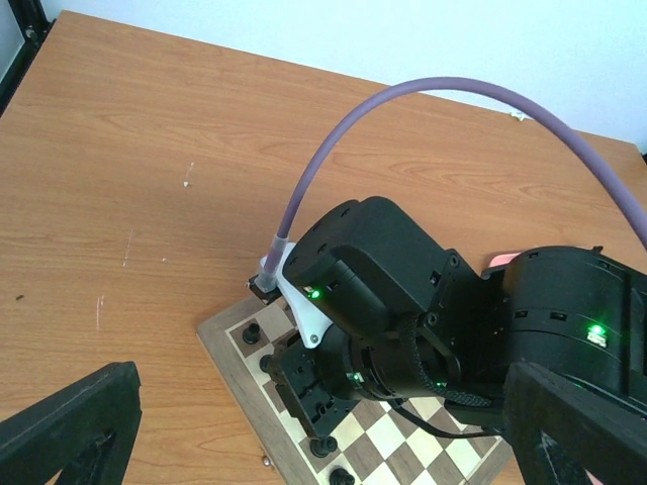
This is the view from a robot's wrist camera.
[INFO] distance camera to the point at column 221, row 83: 59 cm
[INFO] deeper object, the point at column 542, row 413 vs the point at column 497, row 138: the point at column 497, row 138
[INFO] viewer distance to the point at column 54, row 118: 48 cm
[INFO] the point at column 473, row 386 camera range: 18 cm
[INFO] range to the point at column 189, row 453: 35 cm
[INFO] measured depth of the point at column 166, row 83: 56 cm
